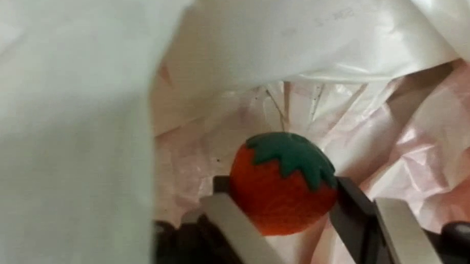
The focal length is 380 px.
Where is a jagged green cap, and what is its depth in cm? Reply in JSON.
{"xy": [293, 153], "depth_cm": 15.0}
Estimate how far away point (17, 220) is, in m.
0.081
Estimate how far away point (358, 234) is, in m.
0.142
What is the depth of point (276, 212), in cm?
14.6
